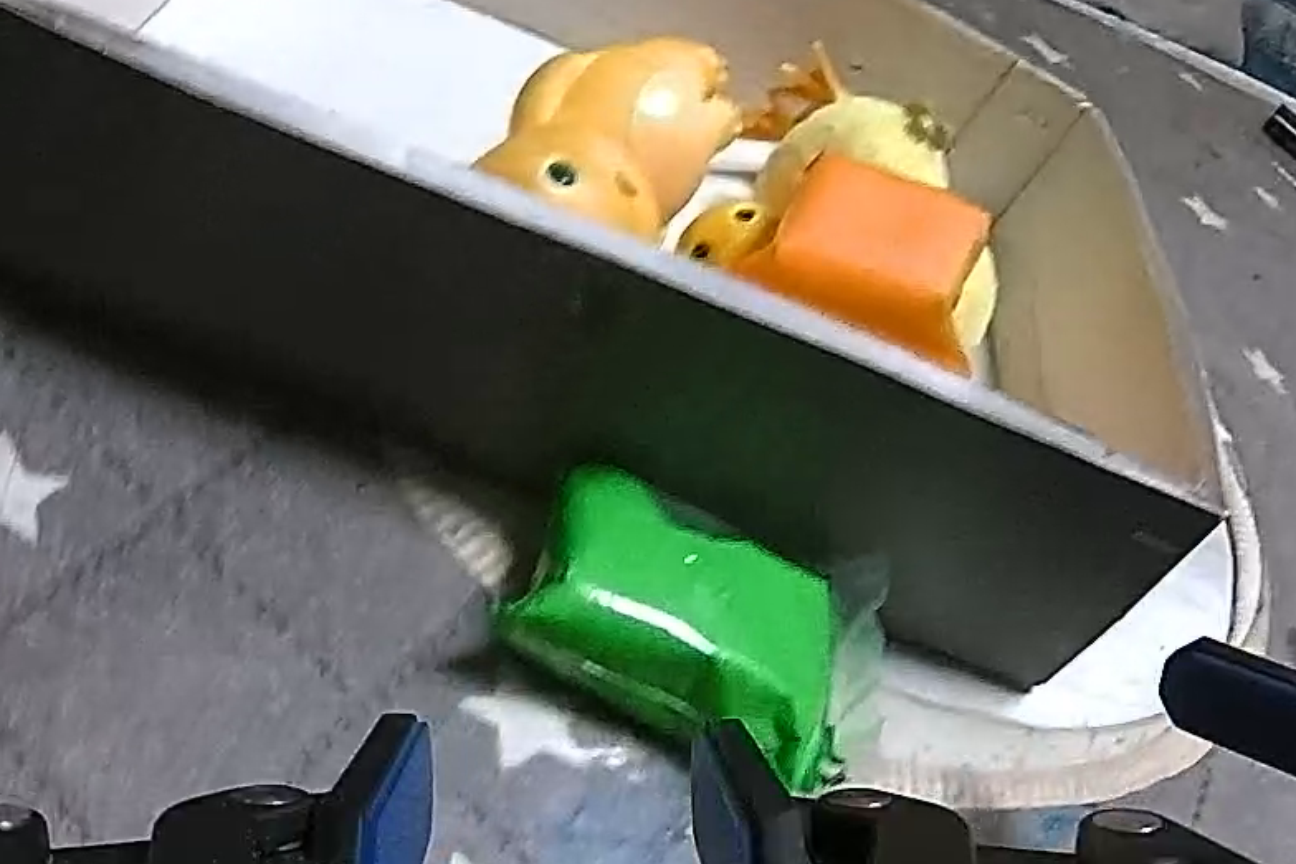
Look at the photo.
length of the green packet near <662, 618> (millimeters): 61
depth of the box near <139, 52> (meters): 0.20
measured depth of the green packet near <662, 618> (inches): 9
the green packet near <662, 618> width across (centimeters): 4
